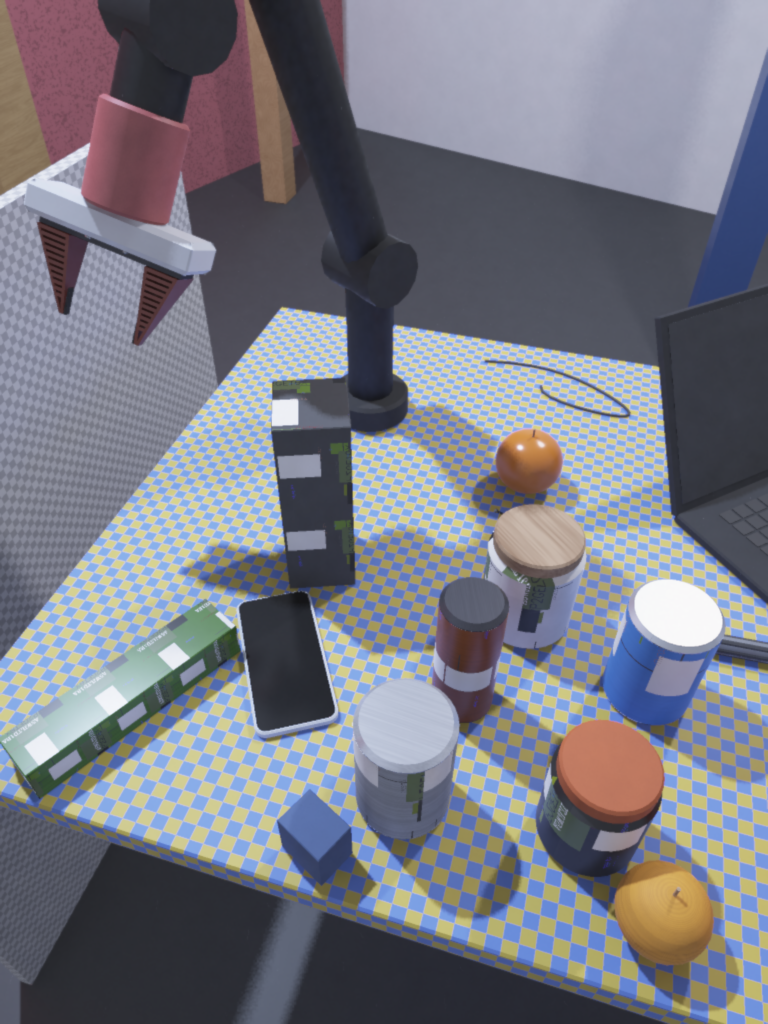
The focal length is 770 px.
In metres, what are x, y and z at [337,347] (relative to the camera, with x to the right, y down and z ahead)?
(-0.066, -0.232, 1.083)

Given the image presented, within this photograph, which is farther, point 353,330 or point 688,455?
point 353,330

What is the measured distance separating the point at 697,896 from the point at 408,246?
63.9 cm

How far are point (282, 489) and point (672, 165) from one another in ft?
10.271

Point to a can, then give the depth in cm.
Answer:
(404,757), 51.0 cm

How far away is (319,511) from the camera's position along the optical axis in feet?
2.264

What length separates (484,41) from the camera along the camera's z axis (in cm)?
331.6

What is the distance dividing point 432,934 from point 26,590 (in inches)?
25.44

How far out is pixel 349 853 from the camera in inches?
22.33

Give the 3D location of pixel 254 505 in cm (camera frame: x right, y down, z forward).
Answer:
(-14.3, -0.7, 84.7)

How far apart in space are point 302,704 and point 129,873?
80.5cm

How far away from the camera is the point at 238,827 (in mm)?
586

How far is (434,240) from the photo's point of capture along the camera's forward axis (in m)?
2.971

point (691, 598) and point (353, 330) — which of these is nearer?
point (691, 598)

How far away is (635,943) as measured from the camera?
1.645ft

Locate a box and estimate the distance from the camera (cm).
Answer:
(315, 480), 66.4 cm

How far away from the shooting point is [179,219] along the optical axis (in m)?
1.097

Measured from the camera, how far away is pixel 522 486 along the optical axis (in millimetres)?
831

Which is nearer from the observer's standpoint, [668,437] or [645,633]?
[645,633]
